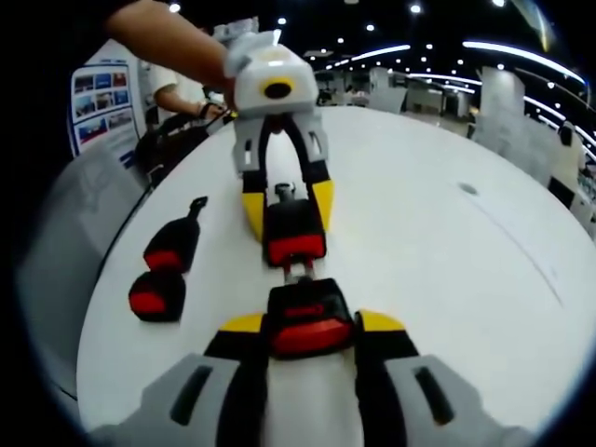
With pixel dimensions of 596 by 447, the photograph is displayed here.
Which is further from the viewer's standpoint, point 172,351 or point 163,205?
point 163,205

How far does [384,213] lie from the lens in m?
0.210

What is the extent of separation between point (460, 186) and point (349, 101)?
5386mm

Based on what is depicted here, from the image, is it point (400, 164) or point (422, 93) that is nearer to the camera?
point (400, 164)

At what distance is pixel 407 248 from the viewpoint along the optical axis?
0.546ft

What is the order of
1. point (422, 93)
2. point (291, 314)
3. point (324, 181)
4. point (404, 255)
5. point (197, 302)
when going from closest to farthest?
point (291, 314) → point (197, 302) → point (404, 255) → point (324, 181) → point (422, 93)

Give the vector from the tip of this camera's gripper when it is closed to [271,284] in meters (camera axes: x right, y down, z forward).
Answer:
(-0.031, -0.016, 0.025)

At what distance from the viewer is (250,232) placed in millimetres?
204

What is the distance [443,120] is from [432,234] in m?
5.976

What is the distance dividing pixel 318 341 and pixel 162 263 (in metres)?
0.152

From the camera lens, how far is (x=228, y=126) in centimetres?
101.2

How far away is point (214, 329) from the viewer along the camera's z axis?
0.120 m

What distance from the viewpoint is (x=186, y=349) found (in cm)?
10.4

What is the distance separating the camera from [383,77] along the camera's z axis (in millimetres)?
4172

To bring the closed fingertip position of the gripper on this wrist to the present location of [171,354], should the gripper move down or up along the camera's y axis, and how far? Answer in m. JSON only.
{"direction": "down", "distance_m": 0.035}

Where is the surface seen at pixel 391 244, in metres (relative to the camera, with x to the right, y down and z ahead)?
(0.082, 0.017, 0.173)

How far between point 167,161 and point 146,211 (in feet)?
2.974

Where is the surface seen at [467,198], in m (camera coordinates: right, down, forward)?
(0.252, -0.044, 0.225)

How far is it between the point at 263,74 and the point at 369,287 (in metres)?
0.182

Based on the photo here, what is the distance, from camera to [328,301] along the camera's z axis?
0.108m

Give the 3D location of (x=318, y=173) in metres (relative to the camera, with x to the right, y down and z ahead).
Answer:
(0.013, -0.050, 0.181)

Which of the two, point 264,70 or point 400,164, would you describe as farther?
point 400,164

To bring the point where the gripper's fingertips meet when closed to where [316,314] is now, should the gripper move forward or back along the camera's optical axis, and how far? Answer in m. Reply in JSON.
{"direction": "back", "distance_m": 0.027}

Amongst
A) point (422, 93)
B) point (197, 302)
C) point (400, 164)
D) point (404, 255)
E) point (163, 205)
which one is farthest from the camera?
point (422, 93)

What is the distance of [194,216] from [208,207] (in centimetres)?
2.7

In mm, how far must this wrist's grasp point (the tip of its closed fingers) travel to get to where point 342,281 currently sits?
38

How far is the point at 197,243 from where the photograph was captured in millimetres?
196
